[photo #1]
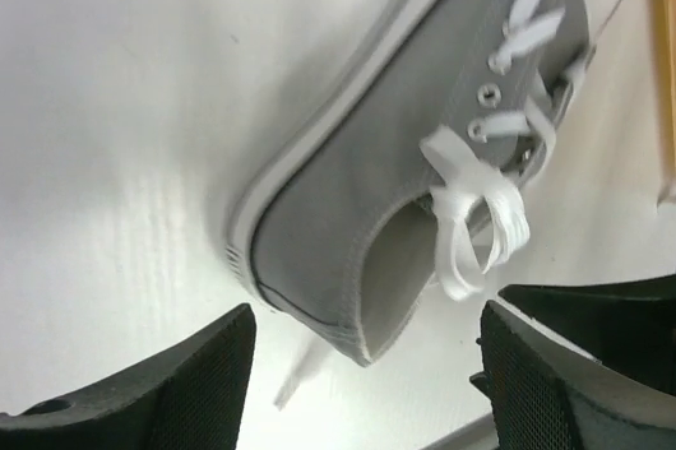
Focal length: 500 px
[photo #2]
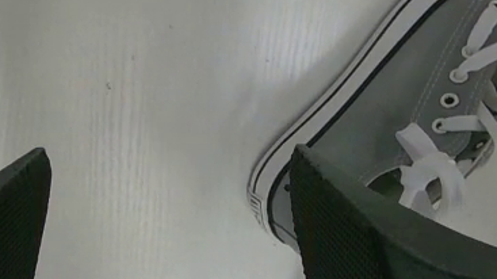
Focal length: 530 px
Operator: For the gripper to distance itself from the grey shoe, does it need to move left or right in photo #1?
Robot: Left
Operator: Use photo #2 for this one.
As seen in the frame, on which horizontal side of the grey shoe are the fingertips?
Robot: Left
